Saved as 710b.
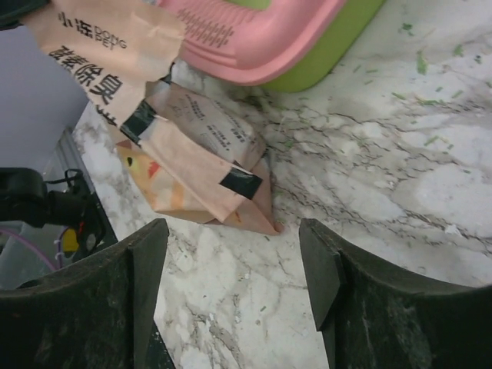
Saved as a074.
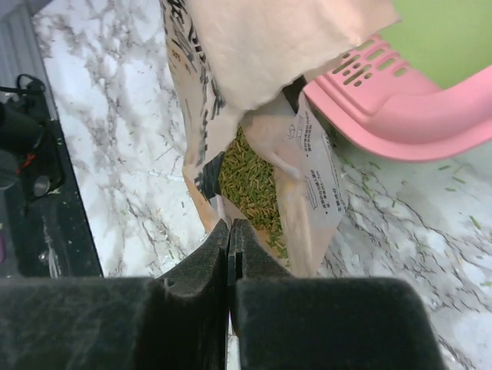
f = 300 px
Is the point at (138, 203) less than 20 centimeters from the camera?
Nope.
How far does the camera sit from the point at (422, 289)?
26.5 centimeters.
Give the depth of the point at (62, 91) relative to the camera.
47.3 centimeters.
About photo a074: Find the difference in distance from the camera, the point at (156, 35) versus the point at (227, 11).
33.7 centimeters.
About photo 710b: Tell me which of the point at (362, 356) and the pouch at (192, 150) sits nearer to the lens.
The point at (362, 356).
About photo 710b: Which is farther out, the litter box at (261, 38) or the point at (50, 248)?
The point at (50, 248).
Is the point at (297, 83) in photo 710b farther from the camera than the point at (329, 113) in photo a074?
Yep.
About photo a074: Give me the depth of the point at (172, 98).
39.8 centimeters.
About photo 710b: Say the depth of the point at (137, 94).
23.6 centimeters.
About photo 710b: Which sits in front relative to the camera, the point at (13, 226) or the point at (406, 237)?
The point at (406, 237).
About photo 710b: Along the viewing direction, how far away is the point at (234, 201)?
21.8 centimeters.
